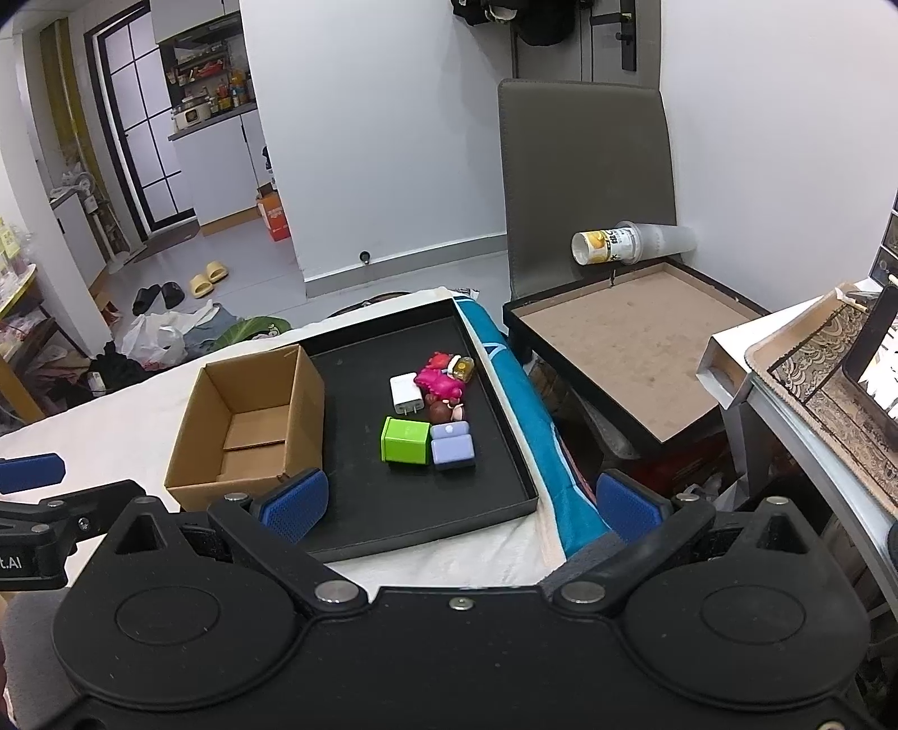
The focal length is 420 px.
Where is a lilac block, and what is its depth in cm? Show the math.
Location: (453, 452)
Edges: (432, 455), (473, 448)
Size in pixels = √((473 − 432)² + (455 − 448)²) = 42 px
True size ≈ 4.5 cm
Depth = focal length × true size / size in pixels = 420 × 4.5 / 42 = 45.0 cm
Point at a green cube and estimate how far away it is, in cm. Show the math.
Location: (403, 439)
Edges: (380, 438), (427, 442)
Size in pixels = √((427 − 380)² + (442 − 438)²) = 47 px
True size ≈ 5.3 cm
Depth = focal length × true size / size in pixels = 420 × 5.3 / 47 = 47.4 cm
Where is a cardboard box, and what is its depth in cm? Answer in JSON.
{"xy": [269, 206], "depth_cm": 197.7}
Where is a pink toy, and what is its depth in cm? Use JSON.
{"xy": [435, 381], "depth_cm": 53.6}
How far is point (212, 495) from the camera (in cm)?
36.0
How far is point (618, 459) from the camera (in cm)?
49.3
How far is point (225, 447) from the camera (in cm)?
50.9
